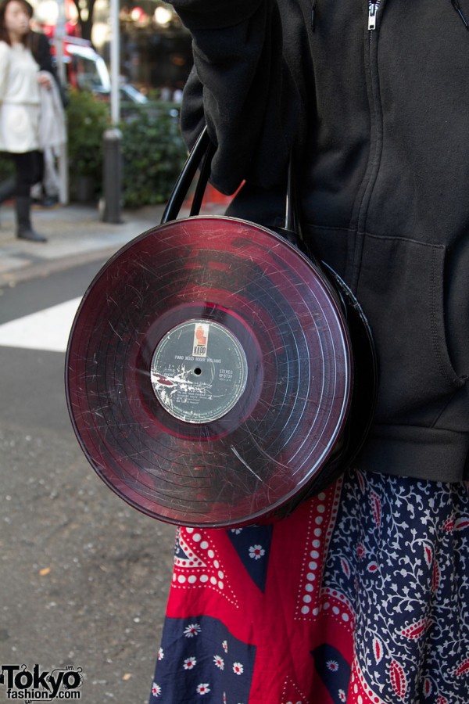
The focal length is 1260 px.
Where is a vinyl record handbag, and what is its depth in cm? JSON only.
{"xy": [219, 368], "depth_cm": 127.7}
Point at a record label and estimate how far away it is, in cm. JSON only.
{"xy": [198, 371], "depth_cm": 127.9}
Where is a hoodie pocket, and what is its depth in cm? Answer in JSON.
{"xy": [407, 328], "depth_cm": 134.5}
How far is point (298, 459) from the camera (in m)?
1.25
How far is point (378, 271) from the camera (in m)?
1.36
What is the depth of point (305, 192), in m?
1.40
